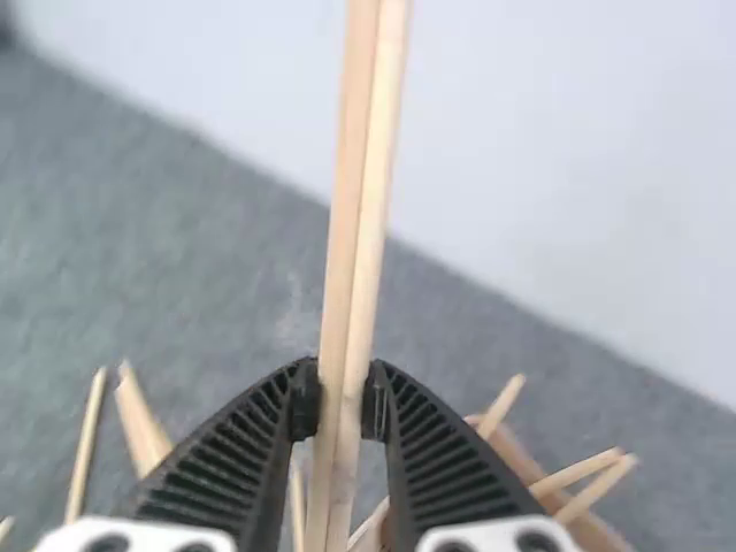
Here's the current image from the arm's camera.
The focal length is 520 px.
> What's the range from the camera to the point at (x=684, y=350)?
[A] 423 millimeters
[B] 199 millimeters
[C] 291 millimeters
[D] 137 millimeters
A
> How far does the point at (x=423, y=495) lie from the point of view of this shot?
[A] 86 millimeters
[B] 197 millimeters
[C] 57 millimeters
[D] 131 millimeters
A
> is the point at (x=435, y=357) closer than 300 millimeters to the camera
[A] No
[B] Yes
A
> Less than 690 millimeters from the camera: is that where the point at (x=478, y=398) is?
[A] No
[B] Yes
B
> Any idea how far the point at (x=191, y=253) is from the point at (x=319, y=36)?
[A] 191 millimeters
[B] 366 millimeters
A
> How far is the point at (x=191, y=253) from me, looking through this camera?
[A] 585 millimeters
[B] 414 millimeters
B
